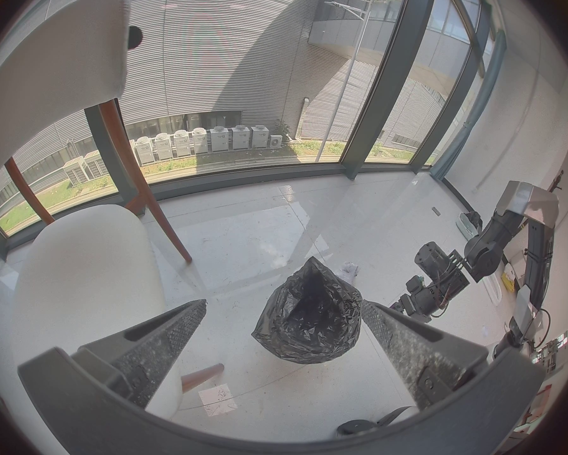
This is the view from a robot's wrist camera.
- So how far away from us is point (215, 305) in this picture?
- 0.533 m
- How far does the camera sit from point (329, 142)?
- 1.087 m
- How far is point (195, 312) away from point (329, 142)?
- 1.260 m
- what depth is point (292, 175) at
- 1.065 m
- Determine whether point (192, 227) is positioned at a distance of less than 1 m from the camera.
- Yes
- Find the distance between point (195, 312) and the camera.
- 0.084 m
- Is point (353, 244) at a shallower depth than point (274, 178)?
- Yes
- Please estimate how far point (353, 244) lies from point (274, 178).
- 0.613 m
